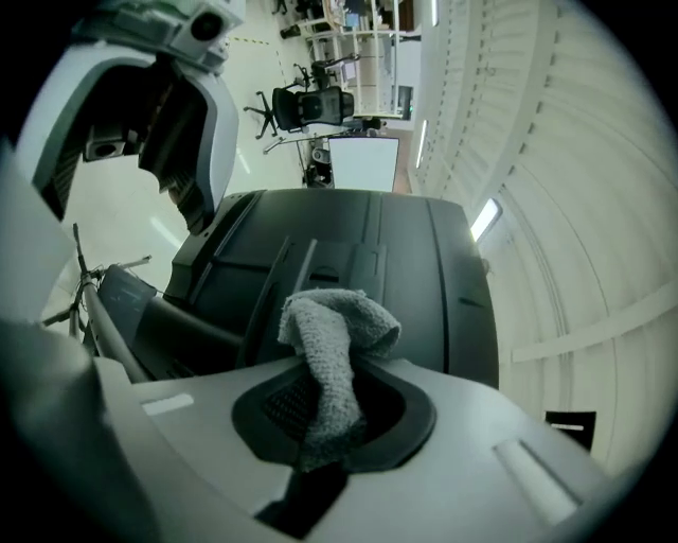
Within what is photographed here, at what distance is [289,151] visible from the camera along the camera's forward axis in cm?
234.8

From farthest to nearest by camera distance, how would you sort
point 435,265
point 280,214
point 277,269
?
1. point 280,214
2. point 435,265
3. point 277,269

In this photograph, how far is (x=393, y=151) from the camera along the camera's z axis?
5.612 ft

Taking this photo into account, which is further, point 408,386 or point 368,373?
point 368,373

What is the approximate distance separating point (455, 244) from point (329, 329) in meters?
0.316

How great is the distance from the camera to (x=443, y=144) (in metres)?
2.432

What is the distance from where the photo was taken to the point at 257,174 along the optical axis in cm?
180.9

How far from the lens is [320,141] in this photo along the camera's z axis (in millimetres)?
2944

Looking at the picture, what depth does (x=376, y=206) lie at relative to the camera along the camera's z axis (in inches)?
13.45

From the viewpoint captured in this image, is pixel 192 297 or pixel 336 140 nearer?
pixel 192 297

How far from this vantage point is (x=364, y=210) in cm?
33.5

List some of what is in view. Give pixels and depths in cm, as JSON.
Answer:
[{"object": "cloth", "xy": [333, 349], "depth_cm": 8.5}]

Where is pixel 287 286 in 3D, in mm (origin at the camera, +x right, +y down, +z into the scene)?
(-50, 15, 151)

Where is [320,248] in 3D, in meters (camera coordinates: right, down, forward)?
(-0.021, -0.025, 0.173)

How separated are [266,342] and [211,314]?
0.196 m

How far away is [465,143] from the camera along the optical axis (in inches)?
70.68

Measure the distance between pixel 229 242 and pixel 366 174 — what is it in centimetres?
228.4

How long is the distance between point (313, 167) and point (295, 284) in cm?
386.2
